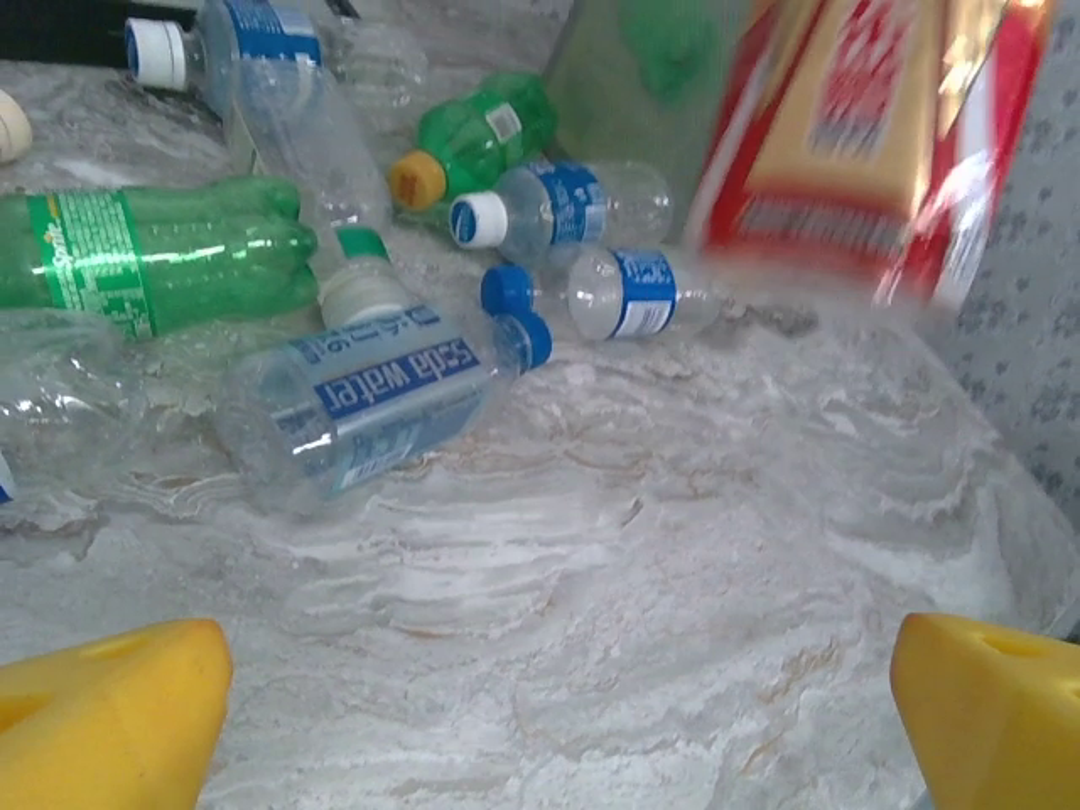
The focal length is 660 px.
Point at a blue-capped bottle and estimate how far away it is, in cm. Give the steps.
Position in the image: (545, 210)
Opposite edges: (558, 163), (563, 266)
Size in the image = sqrt((563 - 558)**2 + (266 - 163)**2) = 103 px
Physical size ~ 6.3 cm
Depth = focal length * physical size / size in the image = 660 * 6.3 / 103 = 40.4 cm
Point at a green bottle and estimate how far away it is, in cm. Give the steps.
Position in the image: (478, 135)
Opposite edges: (445, 101), (493, 184)
Size in the image = sqrt((493 - 445)**2 + (184 - 101)**2) = 96 px
Physical size ~ 5.7 cm
Depth = focal length * physical size / size in the image = 660 * 5.7 / 96 = 39.2 cm
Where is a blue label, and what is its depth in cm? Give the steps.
Position in the image: (579, 201)
Opposite edges: (560, 163), (585, 242)
Size in the image = sqrt((585 - 560)**2 + (242 - 163)**2) = 83 px
Physical size ~ 5.0 cm
Depth = focal length * physical size / size in the image = 660 * 5.0 / 83 = 39.8 cm
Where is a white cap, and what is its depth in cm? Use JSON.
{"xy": [156, 58], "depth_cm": 33.2}
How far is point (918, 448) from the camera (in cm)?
54.2
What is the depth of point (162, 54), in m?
0.332
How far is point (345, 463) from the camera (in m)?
0.251
